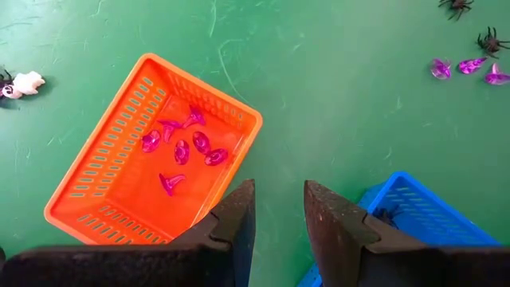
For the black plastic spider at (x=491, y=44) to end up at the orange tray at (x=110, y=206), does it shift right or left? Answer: left
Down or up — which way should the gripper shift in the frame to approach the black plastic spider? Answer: up
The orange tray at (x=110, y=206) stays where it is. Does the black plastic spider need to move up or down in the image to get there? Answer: down
